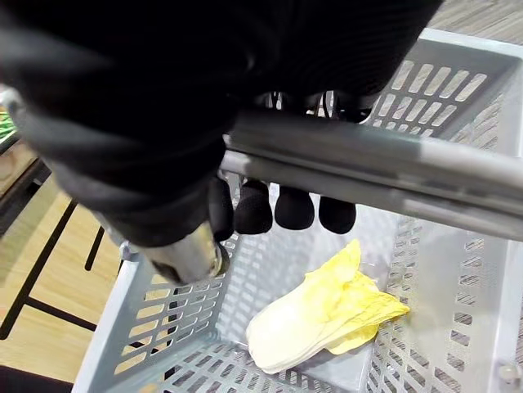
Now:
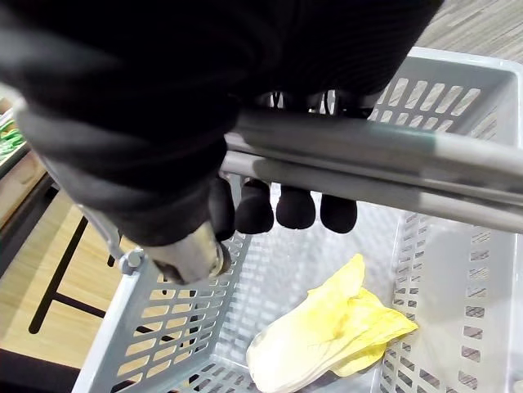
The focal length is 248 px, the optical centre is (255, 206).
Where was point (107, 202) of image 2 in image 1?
on the gripper
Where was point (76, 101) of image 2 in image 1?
on the gripper
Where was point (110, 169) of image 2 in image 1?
on the gripper
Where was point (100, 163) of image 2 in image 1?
on the gripper
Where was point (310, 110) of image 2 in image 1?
on the gripper
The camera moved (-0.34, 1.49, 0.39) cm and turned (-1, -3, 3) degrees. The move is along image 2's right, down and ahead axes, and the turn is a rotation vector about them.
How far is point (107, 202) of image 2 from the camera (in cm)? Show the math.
Match in image 1: it moves with the camera, so can't triangulate
Estimated depth ~ 6.1 cm
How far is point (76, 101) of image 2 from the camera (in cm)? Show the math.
Match in image 1: it moves with the camera, so can't triangulate
Estimated depth ~ 4.5 cm
